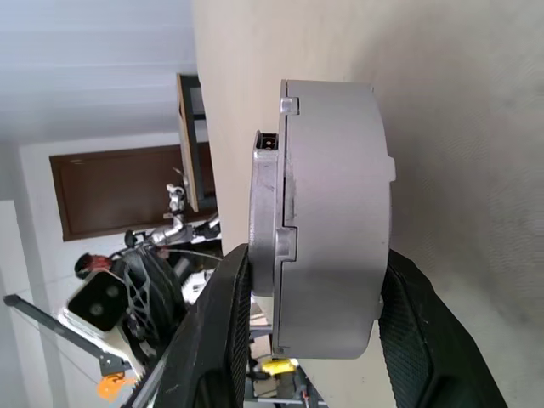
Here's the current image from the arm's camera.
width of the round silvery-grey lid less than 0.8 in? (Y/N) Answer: N
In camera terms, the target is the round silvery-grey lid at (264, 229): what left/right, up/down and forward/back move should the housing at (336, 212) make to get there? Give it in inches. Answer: 0.6 in left; 0.2 in down; 0.5 in forward
